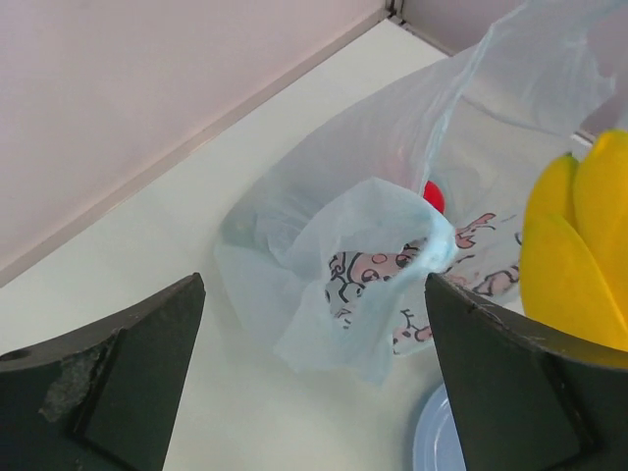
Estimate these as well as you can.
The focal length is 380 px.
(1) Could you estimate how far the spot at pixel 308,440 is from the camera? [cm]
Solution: 40.0 cm
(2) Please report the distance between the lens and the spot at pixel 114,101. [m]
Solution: 0.464 m
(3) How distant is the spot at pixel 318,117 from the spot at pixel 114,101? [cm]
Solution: 28.7 cm
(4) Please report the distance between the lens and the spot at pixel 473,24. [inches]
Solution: 26.3 in
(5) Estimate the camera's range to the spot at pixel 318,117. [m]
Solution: 0.602 m
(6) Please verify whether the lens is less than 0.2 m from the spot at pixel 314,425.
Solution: no
